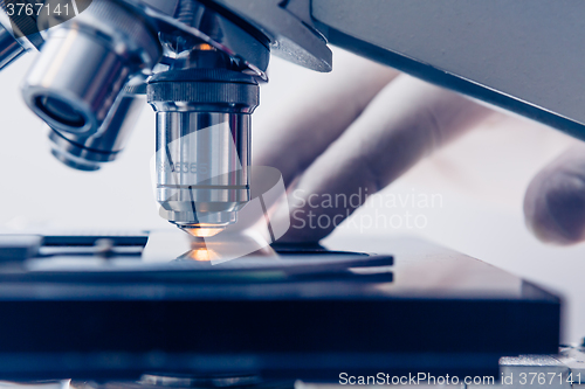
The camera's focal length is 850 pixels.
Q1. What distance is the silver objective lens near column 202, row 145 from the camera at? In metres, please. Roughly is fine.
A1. Roughly 0.19 metres

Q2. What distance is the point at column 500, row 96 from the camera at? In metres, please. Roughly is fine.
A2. Roughly 0.19 metres

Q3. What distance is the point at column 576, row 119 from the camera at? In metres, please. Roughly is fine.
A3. Roughly 0.19 metres

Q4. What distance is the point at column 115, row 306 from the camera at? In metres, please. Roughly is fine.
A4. Roughly 0.18 metres

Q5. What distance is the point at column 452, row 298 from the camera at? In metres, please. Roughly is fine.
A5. Roughly 0.19 metres

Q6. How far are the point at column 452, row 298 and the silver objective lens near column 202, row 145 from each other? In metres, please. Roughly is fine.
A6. Roughly 0.06 metres

